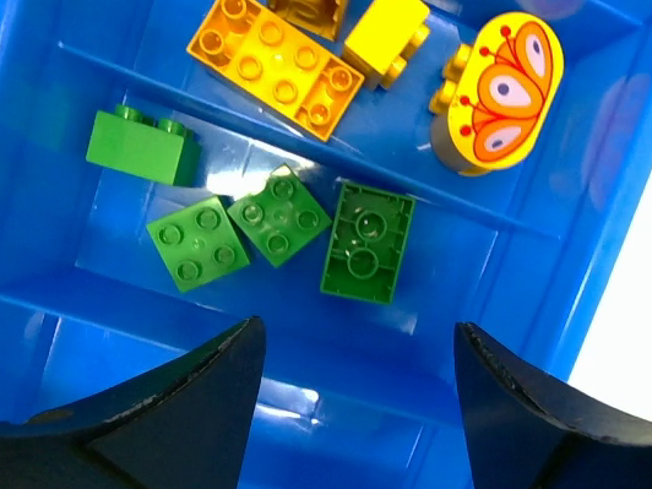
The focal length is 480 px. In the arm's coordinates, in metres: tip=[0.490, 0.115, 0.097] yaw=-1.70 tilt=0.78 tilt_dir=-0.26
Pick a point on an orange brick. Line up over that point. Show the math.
Orange brick: at (275, 61)
Going straight down, the gripper lands at: (346, 300)
Offset right in the picture ≈ -0.029 m
Offset up in the picture ≈ 0.096 m
Picture right, in the arm's axes = (cos(yaw), sin(yaw)) = (cos(-1.70), sin(-1.70)) = (-0.129, -0.992)
Picture up, in the arm's axes = (-sin(yaw), cos(yaw)) = (0.992, -0.129)
Move = offset right × picture right + offset up × picture up = -0.029 × (-0.129, -0.992) + 0.096 × (0.992, -0.129) = (0.099, 0.016) m
Target = tip + move = (0.490, 0.115) + (0.099, 0.016) = (0.589, 0.131) m
Distance to move = √(0.099² + 0.016²) = 0.100 m
Lined up to begin with (within 0.02 m)? 0.100 ≥ 0.02, so no
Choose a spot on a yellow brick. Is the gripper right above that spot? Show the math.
Yellow brick: at (387, 31)
Going straight down, the gripper lands at: (346, 300)
Offset right in the picture ≈ 0.015 m
Offset up in the picture ≈ 0.107 m
Picture right, in the arm's axes = (cos(yaw), sin(yaw)) = (cos(-1.70), sin(-1.70)) = (-0.129, -0.992)
Picture up, in the arm's axes = (-sin(yaw), cos(yaw)) = (0.992, -0.129)
Move = offset right × picture right + offset up × picture up = 0.015 × (-0.129, -0.992) + 0.107 × (0.992, -0.129) = (0.104, -0.029) m
Target = tip + move = (0.490, 0.115) + (0.104, -0.029) = (0.594, 0.086) m
Distance to move = √(0.104² + (-0.029)²) = 0.108 m
Lined up (within 0.02 m)? 0.108 ≥ 0.02, so no
